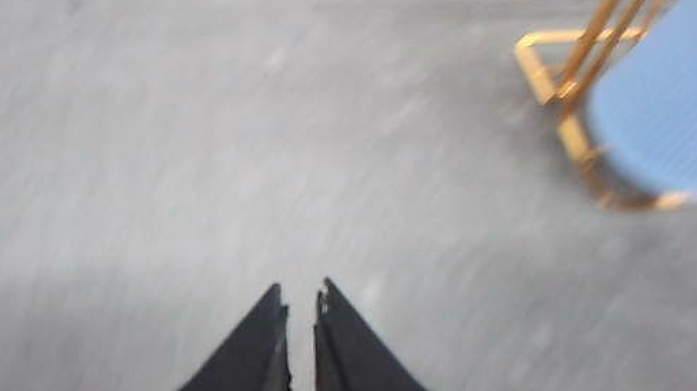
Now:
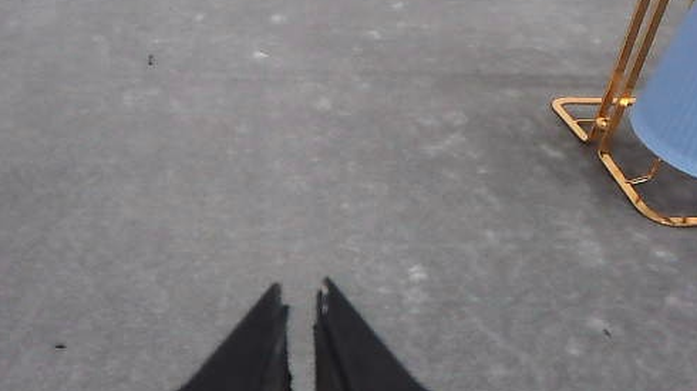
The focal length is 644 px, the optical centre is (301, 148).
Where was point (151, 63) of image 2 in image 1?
[77, 7]
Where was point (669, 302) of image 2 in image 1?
[611, 310]
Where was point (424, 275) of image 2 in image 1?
[379, 295]
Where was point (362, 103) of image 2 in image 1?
[316, 55]
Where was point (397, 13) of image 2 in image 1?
out of view
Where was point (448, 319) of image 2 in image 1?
[402, 349]
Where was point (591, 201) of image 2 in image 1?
[546, 182]
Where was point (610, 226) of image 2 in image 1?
[563, 215]
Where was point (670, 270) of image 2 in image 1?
[615, 269]
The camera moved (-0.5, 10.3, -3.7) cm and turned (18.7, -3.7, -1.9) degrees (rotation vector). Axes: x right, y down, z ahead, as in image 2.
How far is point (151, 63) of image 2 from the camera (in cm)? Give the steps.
Match in image 1: (77, 7)
Lens distortion: small
Corrected for the turn = (77, 7) rotated by (-18.7, 3.7, 1.9) degrees = (128, 214)
Parallax in y = 214 - 63 = 151 px
Pixels from centre = 214 - 148 = 66 px
Depth = (focal length * move down - pixels from centre * move ahead) / parallax = (644 * 10.3 - 66 * (-3.7)) / 151 = (6633.2 - (-244.2)) / 151 = 6877.4 / 151 = 45.5 cm
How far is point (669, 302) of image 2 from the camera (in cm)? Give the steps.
Match in image 1: (611, 310)
Lens distortion: small
Corrected for the turn = (611, 310) rotated by (-18.7, 3.7, 1.9) degrees = (709, 589)
Parallax in y = 589 - 302 = 287 px
Pixels from centre = 589 - 148 = 441 px
Depth = (focal length * move down - pixels from centre * move ahead) / parallax = (644 * 10.3 - 441 * (-3.7)) / 287 = (6633.2 - (-1631.7)) / 287 = 8264.9 / 287 = 28.8 cm
